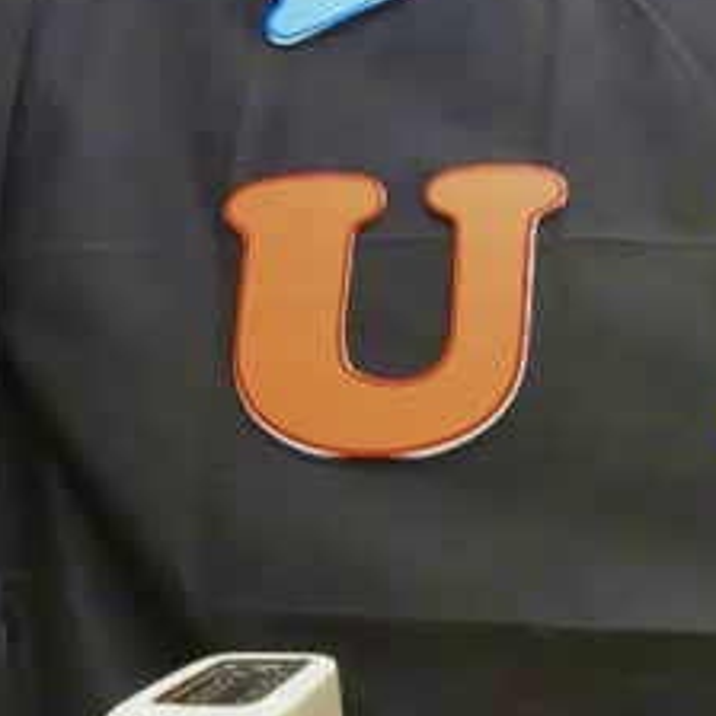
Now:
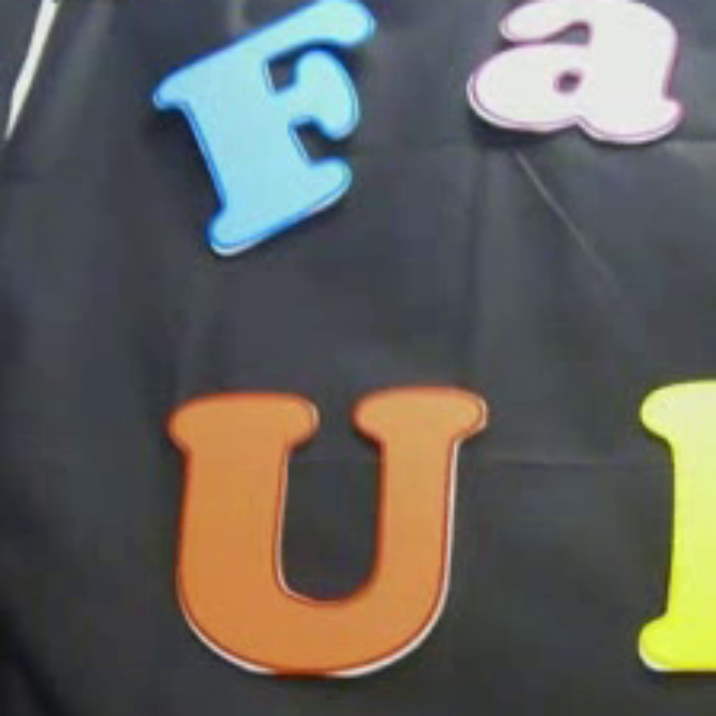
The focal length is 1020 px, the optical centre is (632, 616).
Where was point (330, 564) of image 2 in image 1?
[400, 342]
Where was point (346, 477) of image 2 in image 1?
[417, 255]
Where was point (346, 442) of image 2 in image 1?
[417, 220]
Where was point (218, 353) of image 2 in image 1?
[277, 138]
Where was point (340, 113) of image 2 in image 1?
out of view
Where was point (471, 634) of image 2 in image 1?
[550, 413]
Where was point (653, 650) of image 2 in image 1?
out of view
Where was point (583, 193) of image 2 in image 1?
out of view
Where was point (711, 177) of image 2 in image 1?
out of view
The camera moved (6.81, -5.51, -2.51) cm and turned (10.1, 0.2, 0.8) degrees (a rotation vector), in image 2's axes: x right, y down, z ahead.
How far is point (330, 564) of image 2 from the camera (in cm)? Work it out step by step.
Match in image 1: (400, 342)
Lens distortion: too large to triangulate
Depth ≈ 87.2 cm
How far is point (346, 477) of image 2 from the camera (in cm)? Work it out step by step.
Match in image 1: (417, 255)
Lens distortion: too large to triangulate
Depth ≈ 88.4 cm
